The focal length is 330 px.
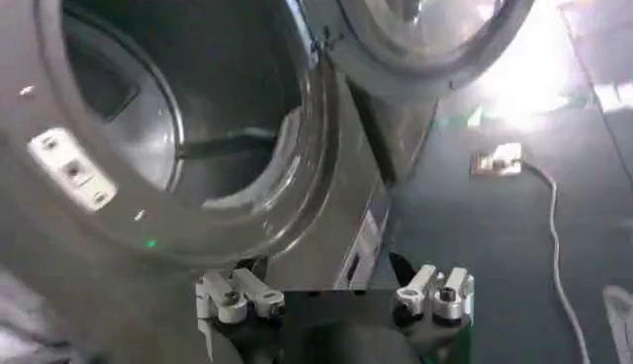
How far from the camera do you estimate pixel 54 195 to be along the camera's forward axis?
1.064 ft

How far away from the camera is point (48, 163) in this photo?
320mm

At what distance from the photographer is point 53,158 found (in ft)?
1.061

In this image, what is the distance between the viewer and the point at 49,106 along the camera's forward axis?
1.055 ft

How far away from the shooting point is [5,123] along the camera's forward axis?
294mm

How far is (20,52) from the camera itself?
11.95 inches

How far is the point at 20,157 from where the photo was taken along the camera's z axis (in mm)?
303

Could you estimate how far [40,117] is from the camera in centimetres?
31.5
